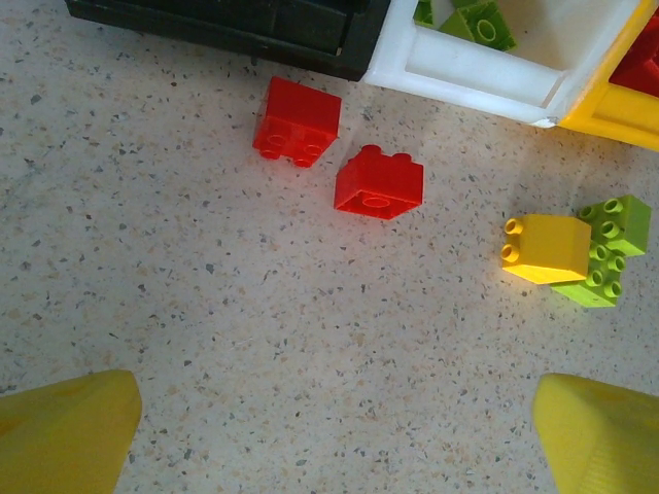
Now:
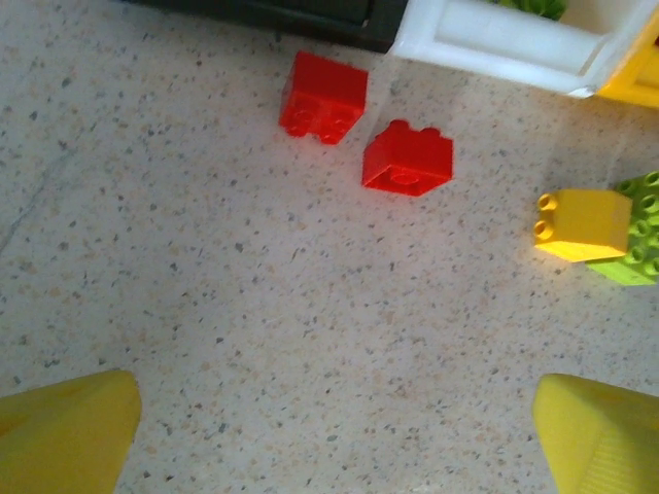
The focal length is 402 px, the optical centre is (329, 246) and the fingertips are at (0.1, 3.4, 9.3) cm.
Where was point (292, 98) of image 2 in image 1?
[266, 121]
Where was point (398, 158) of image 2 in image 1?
[369, 182]
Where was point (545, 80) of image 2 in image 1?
[510, 110]
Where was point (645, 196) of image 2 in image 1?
[604, 221]
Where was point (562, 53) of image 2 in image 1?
[526, 85]
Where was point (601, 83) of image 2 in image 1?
[562, 115]
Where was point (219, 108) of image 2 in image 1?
[193, 129]
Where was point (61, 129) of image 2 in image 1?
[28, 145]
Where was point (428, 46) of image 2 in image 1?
[400, 76]
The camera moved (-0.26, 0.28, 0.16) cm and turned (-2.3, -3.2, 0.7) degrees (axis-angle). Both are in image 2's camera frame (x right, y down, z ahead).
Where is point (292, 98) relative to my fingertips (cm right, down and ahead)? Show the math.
Match in image 1: (266, 121)
Lens distortion: small
With the camera's turn undone = (266, 121) rotated by (2.3, 3.2, -0.7) degrees = (287, 105)
Parallax in y = 105 − 98 = 7 px, too small to triangulate
Estimated depth ≈ 16.4 cm
Right of the camera = (x − centre x) × depth ÷ focal length = (292 − 329) × 16.4 ÷ 402 = -1.5 cm
Down from the camera = (y − centre y) × depth ÷ focal length = (98 − 246) × 16.4 ÷ 402 = -6.0 cm
From the fingertips = (right, down, depth) − fingertips = (-1.5, -6.0, 16.4) − (0.1, 3.4, 9.3) = (-1.6, -9.4, 7.1) cm
Would the fingertips close on that exact spot? no
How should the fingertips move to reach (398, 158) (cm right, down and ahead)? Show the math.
Match in image 1: (369, 182)
Lens distortion: small
With the camera's turn undone = (369, 182) rotated by (2.3, 3.2, -0.7) degrees = (391, 164)
Parallax in x = 391 − 398 = -7 px, too small to triangulate
Estimated depth ≈ 16.9 cm
Right of the camera = (x − centre x) × depth ÷ focal length = (398 − 329) × 16.9 ÷ 402 = 2.9 cm
Down from the camera = (y − centre y) × depth ÷ focal length = (158 − 246) × 16.9 ÷ 402 = -3.7 cm
From the fingertips = (right, down, depth) − fingertips = (2.9, -3.7, 16.9) − (0.1, 3.4, 9.3) = (2.8, -7.1, 7.6) cm
Would the fingertips close on that exact spot? no
